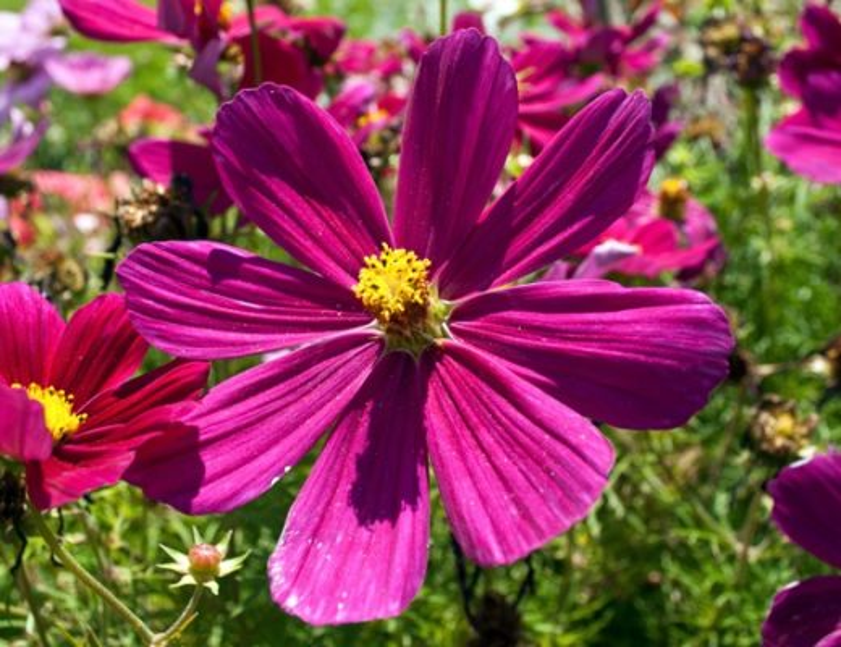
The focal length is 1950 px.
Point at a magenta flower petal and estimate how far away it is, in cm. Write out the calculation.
Location: (605, 345)
Edge pixels: (453, 319), (725, 367)
Size in pixels = √((725 - 453)² + (367 - 319)²) = 276 px
True size ≈ 3.4 cm
Depth = focal length × true size / size in pixels = 1950 × 3.4 / 276 = 24.0 cm
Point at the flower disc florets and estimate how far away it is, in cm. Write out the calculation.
Location: (401, 298)
Edge pixels: (379, 254), (426, 346)
Size in pixels = √((426 - 379)² + (346 - 254)²) = 103 px
True size ≈ 1.4 cm
Depth = focal length × true size / size in pixels = 1950 × 1.4 / 103 = 26.5 cm
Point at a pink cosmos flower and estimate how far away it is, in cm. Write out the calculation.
Location: (419, 332)
Edge pixels: (177, 507), (647, 162)
Size in pixels = √((647 - 177)² + (507 - 162)²) = 583 px
True size ≈ 7.4 cm
Depth = focal length × true size / size in pixels = 1950 × 7.4 / 583 = 24.8 cm
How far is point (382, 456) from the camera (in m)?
0.245
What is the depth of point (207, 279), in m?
0.250
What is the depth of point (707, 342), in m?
0.232
